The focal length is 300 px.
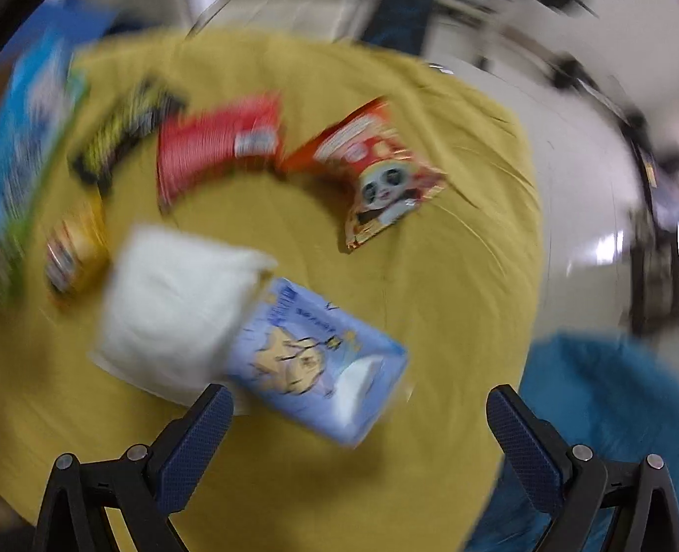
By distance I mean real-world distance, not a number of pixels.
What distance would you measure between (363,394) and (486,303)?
0.401 ft

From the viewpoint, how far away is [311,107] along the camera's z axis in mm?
242

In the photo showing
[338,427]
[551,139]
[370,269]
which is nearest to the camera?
[338,427]

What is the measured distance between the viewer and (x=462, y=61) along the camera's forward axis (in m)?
1.26

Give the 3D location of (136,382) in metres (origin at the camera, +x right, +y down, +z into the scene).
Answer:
(-0.155, 0.076, 0.182)

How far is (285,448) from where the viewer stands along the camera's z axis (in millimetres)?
194

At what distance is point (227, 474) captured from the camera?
0.19m

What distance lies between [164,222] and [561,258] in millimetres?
1425

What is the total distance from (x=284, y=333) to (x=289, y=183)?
0.387ft

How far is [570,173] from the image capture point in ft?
3.92

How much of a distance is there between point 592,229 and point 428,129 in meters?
1.51

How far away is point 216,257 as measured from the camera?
186mm

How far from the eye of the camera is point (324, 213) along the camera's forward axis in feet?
0.74

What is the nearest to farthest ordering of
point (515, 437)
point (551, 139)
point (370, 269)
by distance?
point (515, 437), point (370, 269), point (551, 139)

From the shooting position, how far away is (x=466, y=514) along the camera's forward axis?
0.627 feet

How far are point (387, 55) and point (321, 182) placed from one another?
18.5 centimetres

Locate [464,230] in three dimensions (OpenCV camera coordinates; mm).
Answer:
(100, -38, 230)

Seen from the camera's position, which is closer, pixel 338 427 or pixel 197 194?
pixel 338 427

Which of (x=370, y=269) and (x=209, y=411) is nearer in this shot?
(x=209, y=411)

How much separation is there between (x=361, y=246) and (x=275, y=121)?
13.1 cm

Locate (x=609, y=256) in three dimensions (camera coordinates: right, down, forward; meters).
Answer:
(1.417, -0.145, 1.141)

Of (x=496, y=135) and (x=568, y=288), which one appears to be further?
(x=568, y=288)

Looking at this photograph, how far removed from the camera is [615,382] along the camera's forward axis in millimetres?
397
